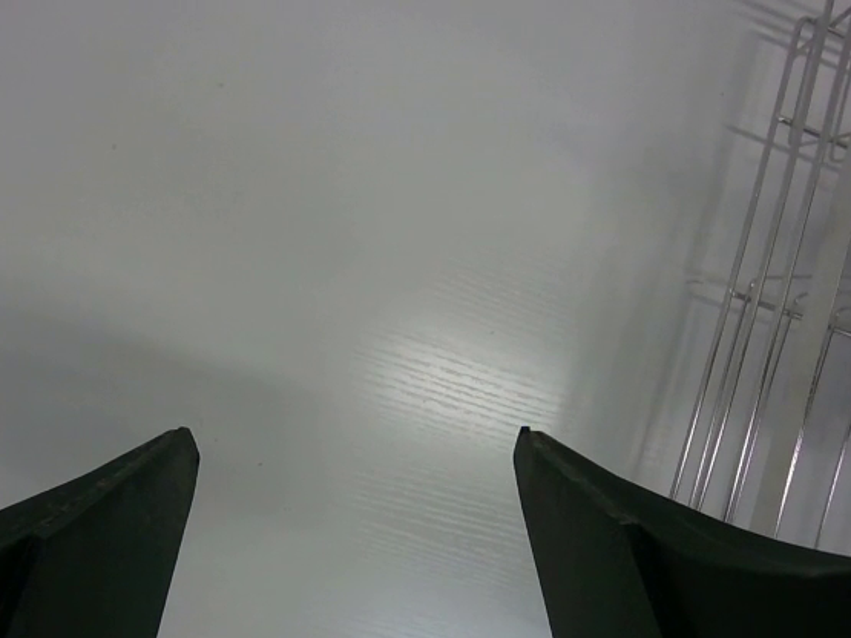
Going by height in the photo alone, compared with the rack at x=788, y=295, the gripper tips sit lower.
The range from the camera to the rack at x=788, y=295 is 0.375 m.
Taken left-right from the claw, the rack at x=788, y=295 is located 0.266 m right.
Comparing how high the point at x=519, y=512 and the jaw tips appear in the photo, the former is lower.
